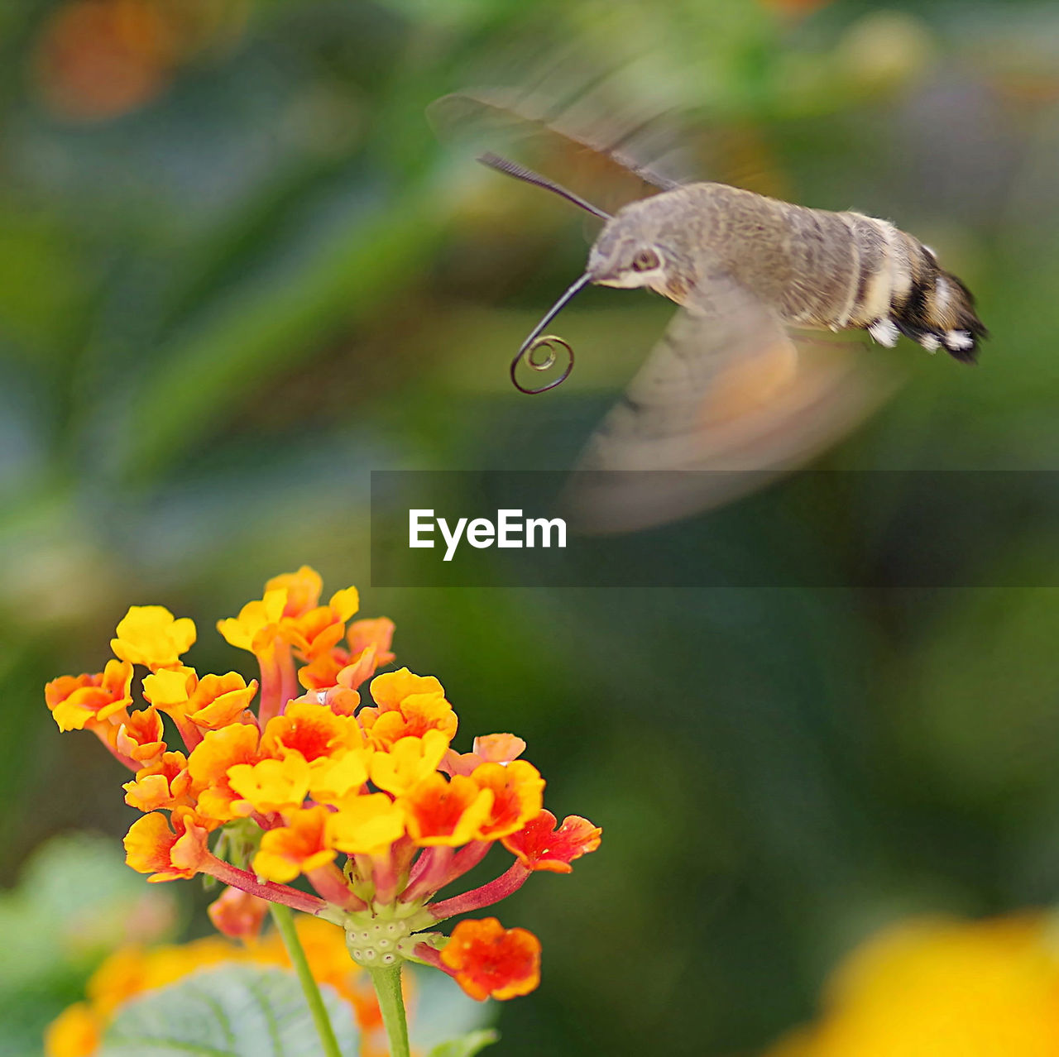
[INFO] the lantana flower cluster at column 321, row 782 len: 1.6 inches
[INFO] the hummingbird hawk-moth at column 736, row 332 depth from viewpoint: 6.6 inches
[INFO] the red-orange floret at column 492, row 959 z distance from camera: 5.7 inches
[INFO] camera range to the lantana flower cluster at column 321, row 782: 5.5 inches
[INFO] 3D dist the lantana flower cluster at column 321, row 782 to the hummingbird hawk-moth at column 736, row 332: 2.2 inches
